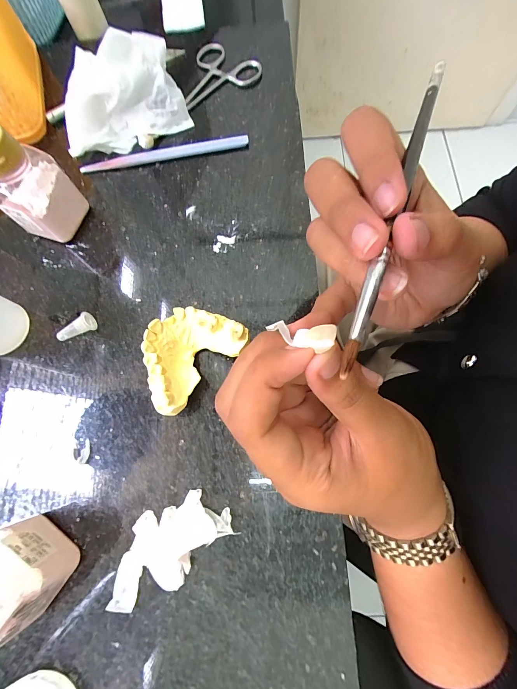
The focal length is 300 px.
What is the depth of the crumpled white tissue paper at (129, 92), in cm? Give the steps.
Opposite edges: (109, 27), (109, 154)
True size ≈ 10.1 cm
Apparent size = 154 − 27 = 127 px
Depth = focal length × true size / apparent size = 300 × 10.1 / 127 = 23.9 cm
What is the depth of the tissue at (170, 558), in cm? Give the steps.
Opposite edges: (114, 613), (226, 507)
True size ≈ 8.7 cm
Apparent size = √((226 − 114)² + (613 − 507)²) = 154 px
Depth = focal length × true size / apparent size = 300 × 8.7 / 154 = 16.9 cm
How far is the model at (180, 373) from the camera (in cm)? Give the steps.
Opposite edges: (155, 409), (242, 324)
True size ≈ 7.8 cm
Apparent size = √((242 − 155)² + (409 − 324)²) = 122 px
Depth = focal length × true size / apparent size = 300 × 7.8 / 122 = 19.2 cm
